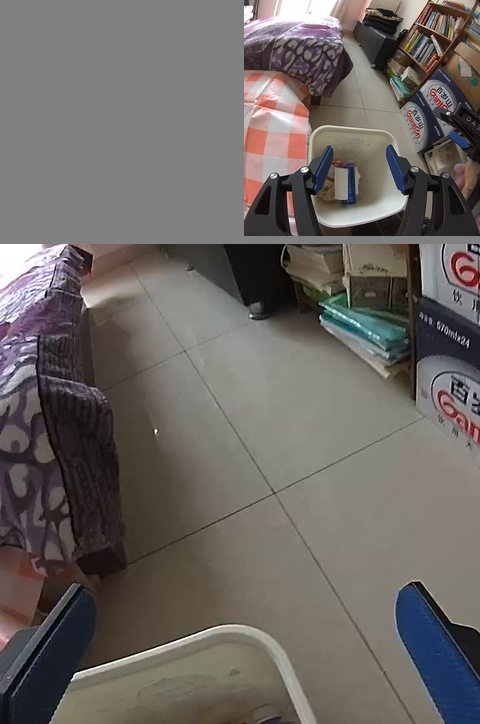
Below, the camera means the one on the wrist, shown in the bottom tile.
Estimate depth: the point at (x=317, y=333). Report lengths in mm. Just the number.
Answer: 944
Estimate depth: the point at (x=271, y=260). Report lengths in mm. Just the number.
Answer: 906
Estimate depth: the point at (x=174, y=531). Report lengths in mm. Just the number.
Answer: 668
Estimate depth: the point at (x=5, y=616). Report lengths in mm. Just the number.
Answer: 365
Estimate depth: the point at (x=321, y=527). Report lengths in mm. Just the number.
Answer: 597
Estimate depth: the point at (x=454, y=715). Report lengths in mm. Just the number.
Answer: 67
